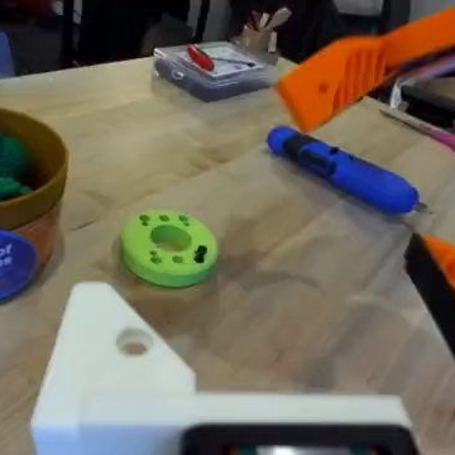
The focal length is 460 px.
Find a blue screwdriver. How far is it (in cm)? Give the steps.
Pixel: (372, 183)
Edges: (269, 133), (424, 210)
Apparent size = √((424 − 269)² + (210 − 133)²) = 173 px
Real size ≈ 23.0 cm
Distance from the camera = focal length × real size ÷ apparent size = 460 × 23.0 ÷ 173 = 61.2 cm
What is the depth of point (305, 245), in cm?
48.9
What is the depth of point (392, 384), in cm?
36.7
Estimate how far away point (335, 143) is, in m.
0.720
